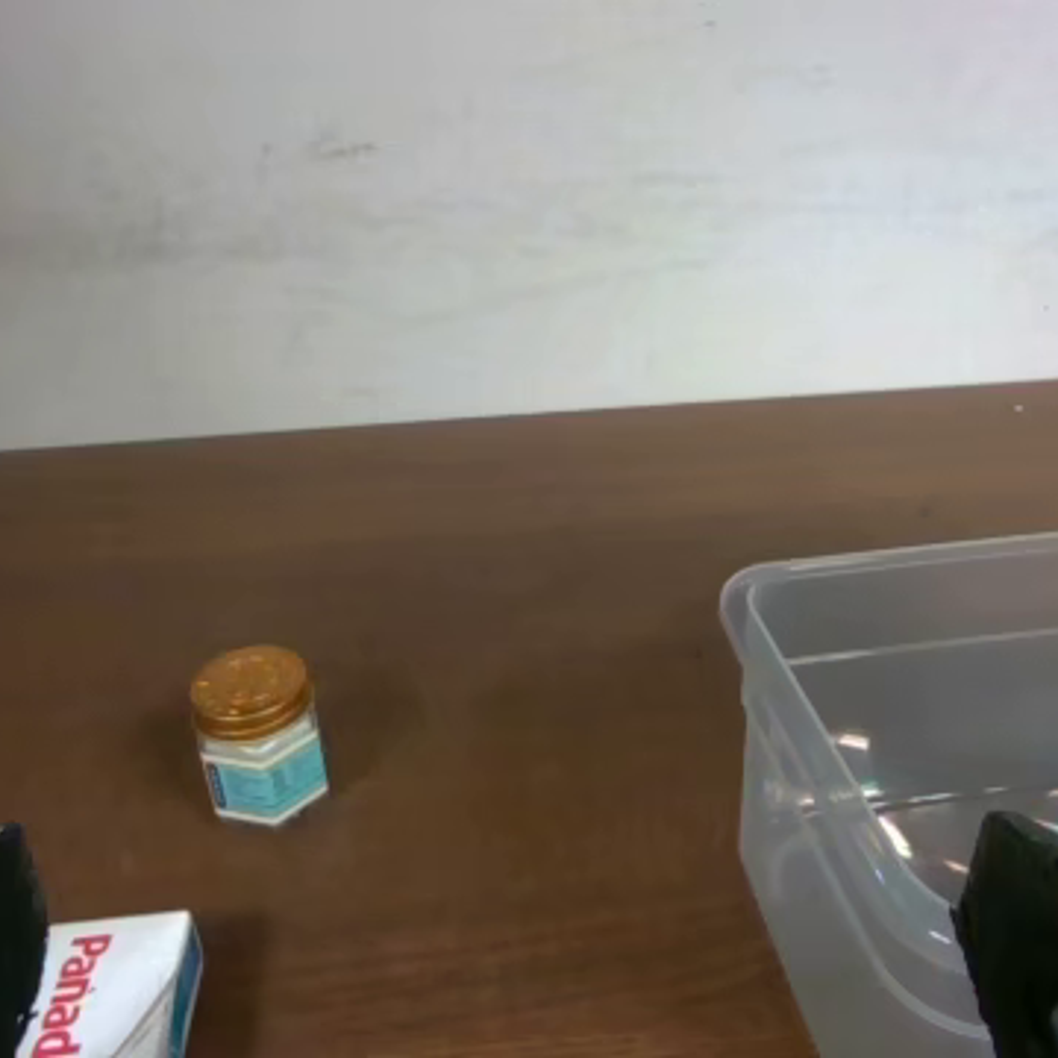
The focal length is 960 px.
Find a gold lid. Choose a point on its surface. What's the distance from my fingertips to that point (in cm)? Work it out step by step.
Where the fingertips would meet: pixel (501, 868), depth ≈ 9.5 cm
Gold lid: pixel (251, 692), depth ≈ 30.8 cm
Forward = object depth − fingertip depth = 30.8 − 9.5 = 21.3 cm
Right of the fingertips ≈ -8.3 cm
Down from the fingertips ≈ 1.8 cm
Straight-line distance = √(forward² + right² + down²) = √(21.3² + (-8.3)² + 1.8²) = 22.9 cm
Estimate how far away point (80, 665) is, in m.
0.409
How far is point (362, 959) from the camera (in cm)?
27.9
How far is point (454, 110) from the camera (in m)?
0.541
